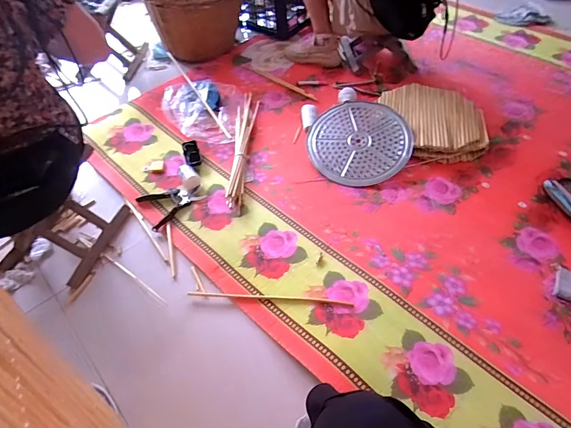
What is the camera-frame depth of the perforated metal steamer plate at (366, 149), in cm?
114.9
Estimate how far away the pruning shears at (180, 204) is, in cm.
107.7
